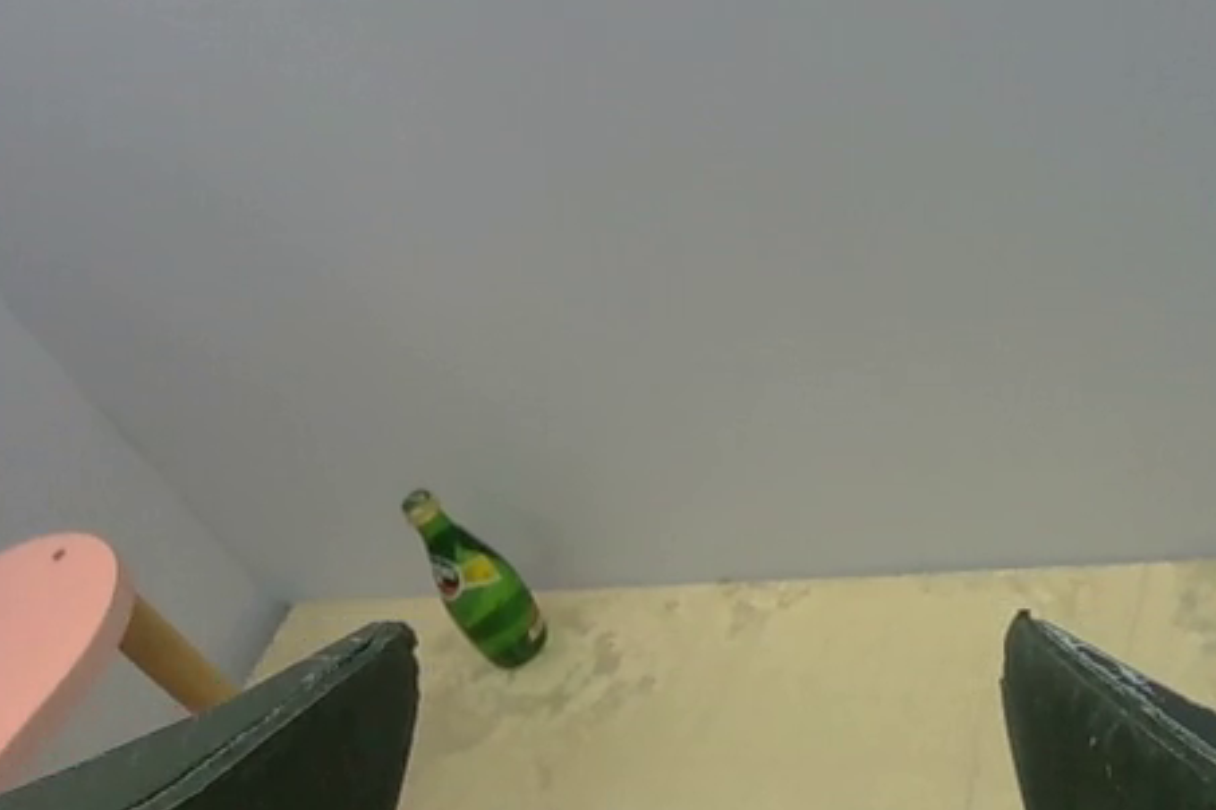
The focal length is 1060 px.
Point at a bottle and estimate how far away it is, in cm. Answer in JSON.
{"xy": [481, 586], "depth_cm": 86.8}
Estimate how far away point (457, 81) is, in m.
0.631
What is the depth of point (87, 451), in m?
0.939
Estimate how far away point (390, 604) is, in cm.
106.0
